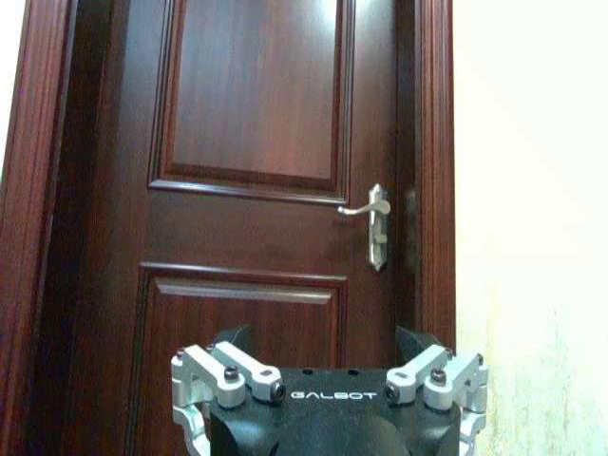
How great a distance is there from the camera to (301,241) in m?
0.676

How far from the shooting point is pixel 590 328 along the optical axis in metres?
0.635

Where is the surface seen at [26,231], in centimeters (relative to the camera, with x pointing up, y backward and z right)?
(0.2, -50.3, -46.0)

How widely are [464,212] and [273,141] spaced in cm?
41.8

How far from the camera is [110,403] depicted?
59.6cm

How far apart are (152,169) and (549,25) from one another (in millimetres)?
908

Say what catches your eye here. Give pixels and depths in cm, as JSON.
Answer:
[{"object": "lever handle", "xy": [373, 218], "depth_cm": 69.3}]

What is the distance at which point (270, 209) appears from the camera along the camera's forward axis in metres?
0.672

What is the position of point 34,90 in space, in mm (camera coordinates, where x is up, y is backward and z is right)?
(182, -526, -466)

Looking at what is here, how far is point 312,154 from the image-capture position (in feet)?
2.294

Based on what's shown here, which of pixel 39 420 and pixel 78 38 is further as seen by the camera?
pixel 78 38

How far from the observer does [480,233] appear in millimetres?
627

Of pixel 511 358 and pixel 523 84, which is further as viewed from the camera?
pixel 523 84

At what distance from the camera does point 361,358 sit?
67.1 centimetres

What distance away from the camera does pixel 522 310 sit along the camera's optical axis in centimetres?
62.2

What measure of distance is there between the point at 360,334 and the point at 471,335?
0.719 ft

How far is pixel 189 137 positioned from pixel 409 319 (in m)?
0.543

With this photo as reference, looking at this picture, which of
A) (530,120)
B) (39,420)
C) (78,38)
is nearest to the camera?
(39,420)
